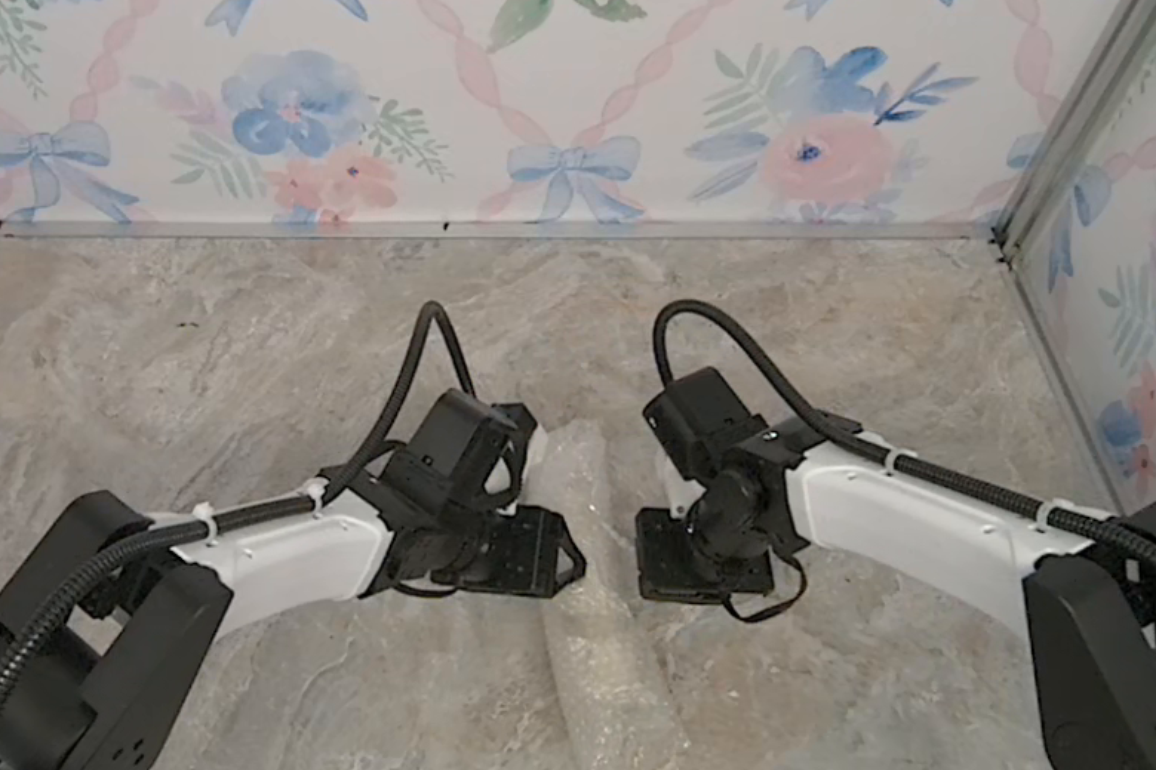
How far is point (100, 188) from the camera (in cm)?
122.0
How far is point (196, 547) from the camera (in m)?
0.542
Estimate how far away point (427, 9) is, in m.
1.060
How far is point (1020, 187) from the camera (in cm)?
121.2
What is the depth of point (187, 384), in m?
1.095
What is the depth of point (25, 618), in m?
0.510
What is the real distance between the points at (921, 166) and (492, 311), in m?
0.494
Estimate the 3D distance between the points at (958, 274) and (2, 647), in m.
1.054
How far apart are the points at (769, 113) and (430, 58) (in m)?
0.358
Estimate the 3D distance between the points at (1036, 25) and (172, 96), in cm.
84.8
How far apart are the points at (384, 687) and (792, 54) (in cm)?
72.1
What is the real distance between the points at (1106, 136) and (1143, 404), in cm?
27.2
